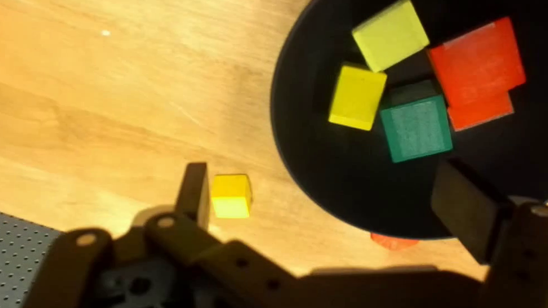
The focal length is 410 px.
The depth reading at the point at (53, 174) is 14.5 inches.
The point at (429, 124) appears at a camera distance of 10.2 inches.
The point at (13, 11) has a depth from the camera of 12.1 inches.
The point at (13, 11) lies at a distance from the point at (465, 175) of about 13.0 inches.
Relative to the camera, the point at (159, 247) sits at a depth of 4.0 inches.
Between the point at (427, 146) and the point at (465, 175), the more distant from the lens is the point at (427, 146).
